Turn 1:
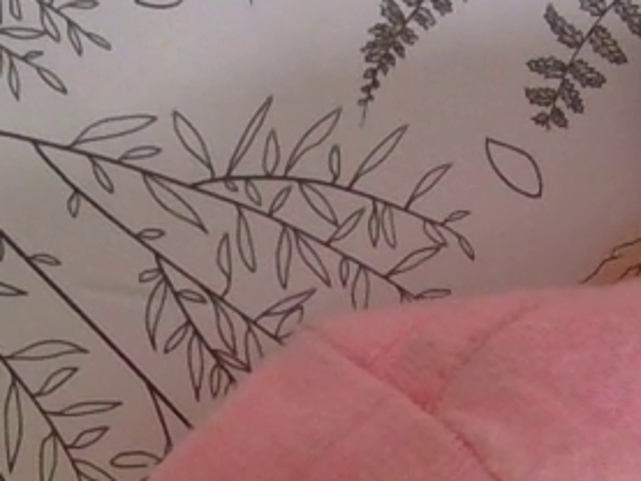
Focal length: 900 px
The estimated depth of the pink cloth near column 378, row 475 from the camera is 9 cm.
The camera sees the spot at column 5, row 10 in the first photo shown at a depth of 10 cm.
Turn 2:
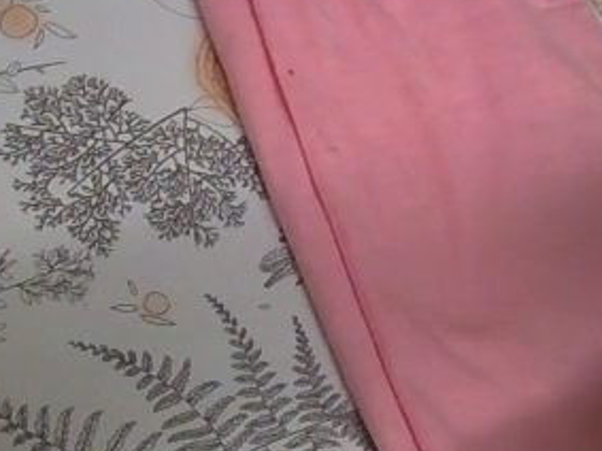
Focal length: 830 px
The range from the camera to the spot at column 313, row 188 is 28 cm.
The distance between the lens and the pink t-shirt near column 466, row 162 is 30 cm.
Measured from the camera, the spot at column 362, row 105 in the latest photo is 30 cm away.
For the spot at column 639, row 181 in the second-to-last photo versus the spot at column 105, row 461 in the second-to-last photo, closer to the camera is the spot at column 105, row 461 in the second-to-last photo.
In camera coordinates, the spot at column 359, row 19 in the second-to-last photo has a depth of 11 cm.
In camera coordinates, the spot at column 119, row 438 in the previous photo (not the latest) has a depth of 10 cm.
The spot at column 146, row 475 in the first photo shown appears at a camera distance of 10 cm.
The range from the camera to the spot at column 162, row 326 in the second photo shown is 24 cm.
